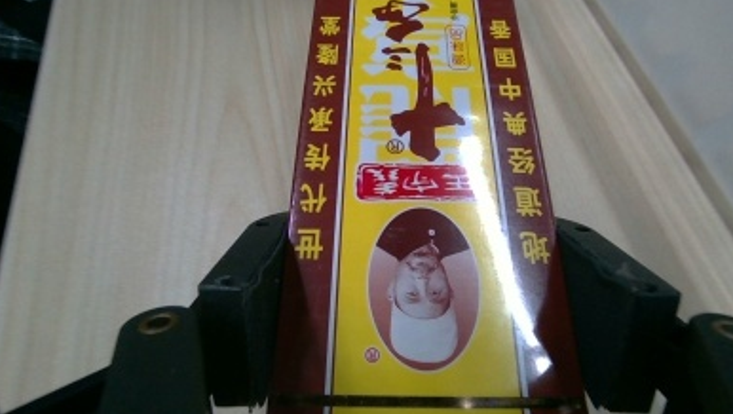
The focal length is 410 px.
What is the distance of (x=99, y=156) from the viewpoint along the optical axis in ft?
0.444

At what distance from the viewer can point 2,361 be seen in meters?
0.109

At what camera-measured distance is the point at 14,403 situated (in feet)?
0.342

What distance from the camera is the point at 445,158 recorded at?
85mm

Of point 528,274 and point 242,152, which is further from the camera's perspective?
point 242,152

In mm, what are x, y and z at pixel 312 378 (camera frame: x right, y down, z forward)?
(-8, 27, 65)

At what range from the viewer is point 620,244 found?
12.1cm

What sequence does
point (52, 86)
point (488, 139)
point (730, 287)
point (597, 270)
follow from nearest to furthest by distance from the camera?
point (597, 270) → point (488, 139) → point (730, 287) → point (52, 86)

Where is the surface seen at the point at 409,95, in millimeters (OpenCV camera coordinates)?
(10, -25, 93)

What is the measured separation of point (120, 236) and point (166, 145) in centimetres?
3.3

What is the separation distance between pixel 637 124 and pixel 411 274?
116 mm

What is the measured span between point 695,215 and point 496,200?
3.49 inches

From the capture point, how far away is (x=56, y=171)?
0.436 feet

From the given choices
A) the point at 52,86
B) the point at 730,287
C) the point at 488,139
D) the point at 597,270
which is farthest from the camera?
the point at 52,86

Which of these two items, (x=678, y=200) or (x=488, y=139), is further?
(x=678, y=200)

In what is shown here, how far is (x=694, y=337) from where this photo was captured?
2.15 inches

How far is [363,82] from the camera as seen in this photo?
0.094 metres

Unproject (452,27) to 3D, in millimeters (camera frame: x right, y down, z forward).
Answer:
(22, -45, 102)

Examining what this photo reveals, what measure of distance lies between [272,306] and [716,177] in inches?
5.57

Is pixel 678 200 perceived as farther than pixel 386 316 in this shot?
Yes

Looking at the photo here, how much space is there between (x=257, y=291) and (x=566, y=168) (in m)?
0.111

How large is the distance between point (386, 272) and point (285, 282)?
1.8 cm

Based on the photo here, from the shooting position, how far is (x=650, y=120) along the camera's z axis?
0.459ft
